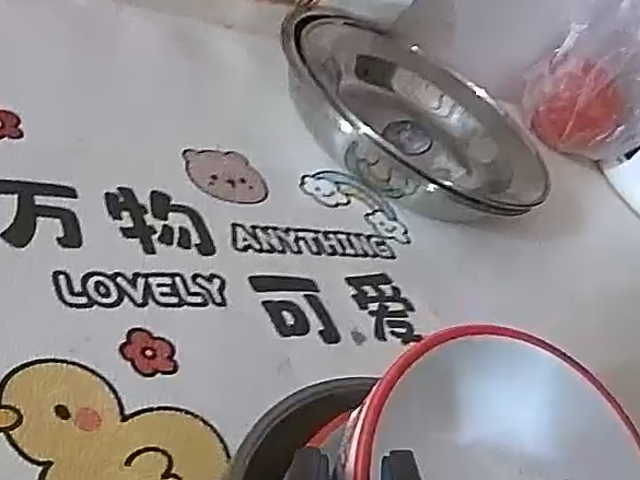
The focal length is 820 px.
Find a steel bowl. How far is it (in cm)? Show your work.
Location: (490, 161)
Edges: (284, 52), (537, 207)
Apparent span = sqrt((537 - 284)^2 + (207 - 52)^2) = 297 px
Physical span ≈ 15.3 cm
Depth = focal length * physical span / apparent span = 820 * 15.3 / 297 = 42.2 cm
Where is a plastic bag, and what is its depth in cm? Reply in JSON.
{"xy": [606, 86], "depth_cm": 55.7}
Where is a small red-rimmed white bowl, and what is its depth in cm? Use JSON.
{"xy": [497, 412], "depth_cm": 18.7}
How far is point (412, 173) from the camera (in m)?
0.379
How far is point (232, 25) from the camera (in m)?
0.440
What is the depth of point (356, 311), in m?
0.328
